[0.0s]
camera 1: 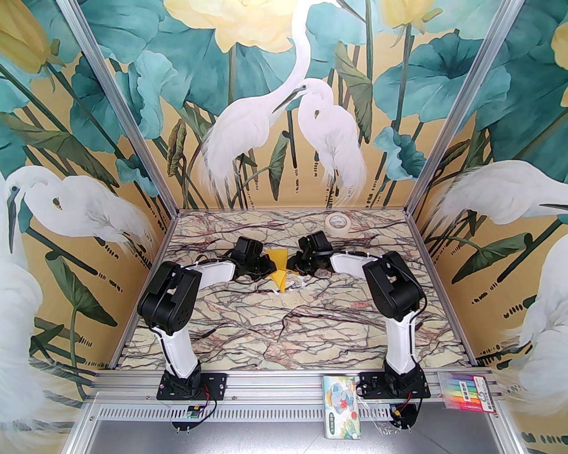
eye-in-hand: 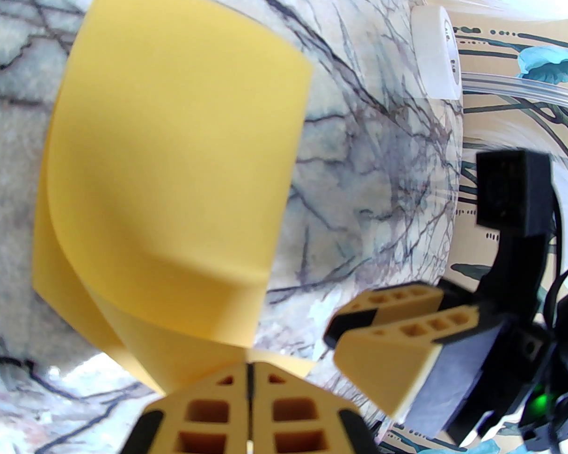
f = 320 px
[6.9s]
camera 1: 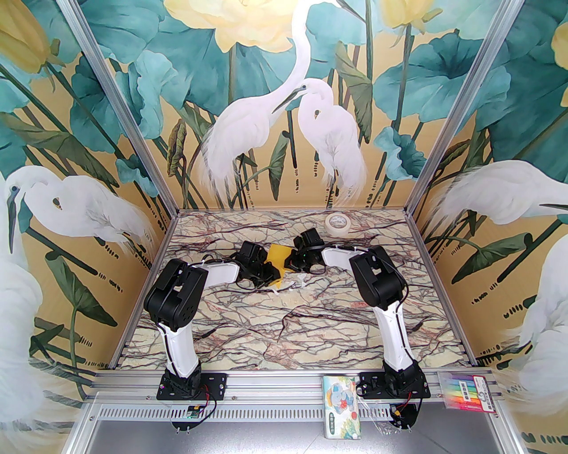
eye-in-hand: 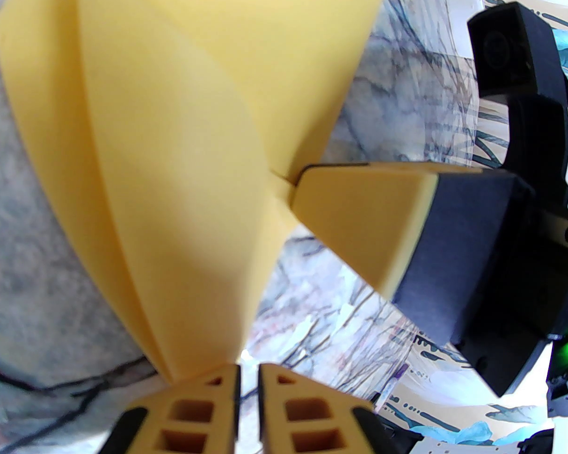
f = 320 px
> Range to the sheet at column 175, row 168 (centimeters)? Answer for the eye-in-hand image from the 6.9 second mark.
6.0 cm
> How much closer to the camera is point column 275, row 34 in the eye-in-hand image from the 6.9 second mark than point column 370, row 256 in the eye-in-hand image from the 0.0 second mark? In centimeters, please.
16.3 cm
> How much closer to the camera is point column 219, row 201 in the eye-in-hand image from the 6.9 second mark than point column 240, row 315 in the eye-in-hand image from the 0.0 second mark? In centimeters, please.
5.7 cm
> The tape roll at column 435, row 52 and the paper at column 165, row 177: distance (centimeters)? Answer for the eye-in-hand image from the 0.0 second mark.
29.7 cm
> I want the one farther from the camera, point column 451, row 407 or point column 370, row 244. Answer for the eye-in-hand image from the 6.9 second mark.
point column 451, row 407
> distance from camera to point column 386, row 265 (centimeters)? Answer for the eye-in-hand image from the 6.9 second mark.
7.6 cm
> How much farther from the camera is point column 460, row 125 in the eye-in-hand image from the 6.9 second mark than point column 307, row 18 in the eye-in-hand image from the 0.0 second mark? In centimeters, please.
19.3 cm
